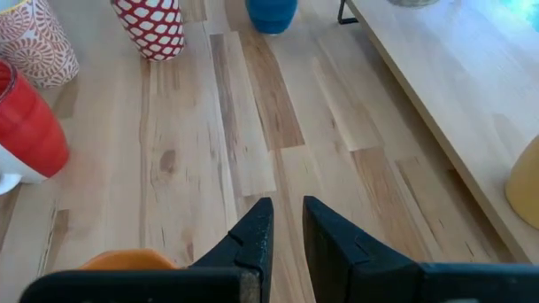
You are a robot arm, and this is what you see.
| the red-and-white patterned mug seen at (17,27) camera distance | 30.8 centimetres |
| the red-and-white patterned mug seen at (17,27) lateral side vs the fingertips | Left |
| end effector advance needed to reach the round coffee mug seen at (20,151) | 14.6 centimetres |
| gripper lateral delta to the round coffee mug seen at (20,151) | 22.7 centimetres to the left |
| Aim at the red-and-white patterned mug seen at (17,27) image vertical direction | Up |
